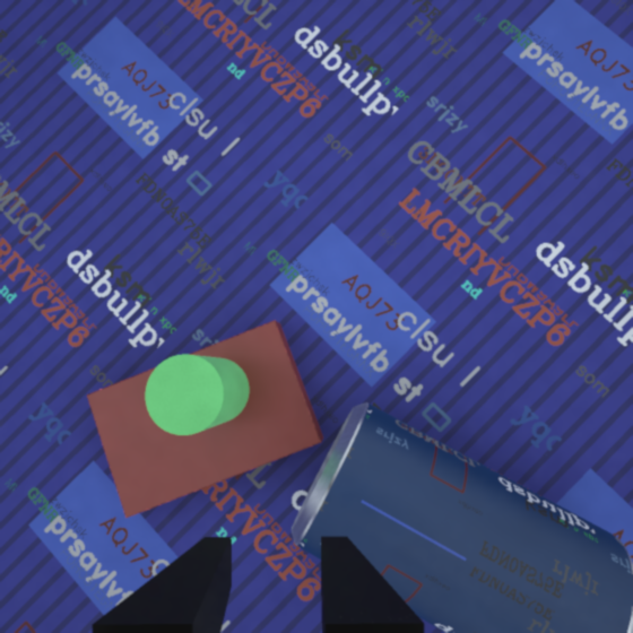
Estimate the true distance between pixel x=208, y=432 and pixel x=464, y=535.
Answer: 5 inches
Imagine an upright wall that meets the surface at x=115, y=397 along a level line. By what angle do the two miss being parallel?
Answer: 90 deg
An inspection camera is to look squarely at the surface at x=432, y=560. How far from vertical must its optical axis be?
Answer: 7 deg
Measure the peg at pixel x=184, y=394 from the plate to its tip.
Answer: 2 inches
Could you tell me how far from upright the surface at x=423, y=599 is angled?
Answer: 53 deg
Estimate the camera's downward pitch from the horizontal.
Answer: 82 deg
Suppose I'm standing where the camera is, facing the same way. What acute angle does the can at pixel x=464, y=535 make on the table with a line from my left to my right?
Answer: 28 deg
